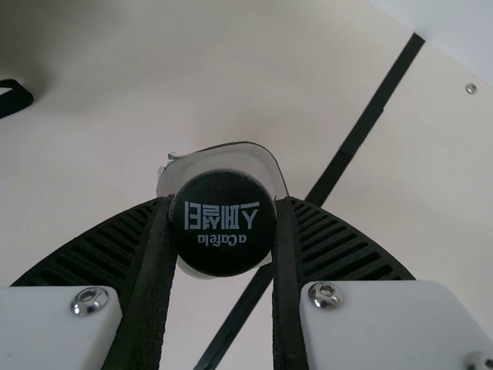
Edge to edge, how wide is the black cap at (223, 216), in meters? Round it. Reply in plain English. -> A grasp on the black cap at (223, 216) requires a jaw opening of about 0.04 m.
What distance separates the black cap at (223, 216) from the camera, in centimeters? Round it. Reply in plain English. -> The black cap at (223, 216) is at a depth of 10 cm.
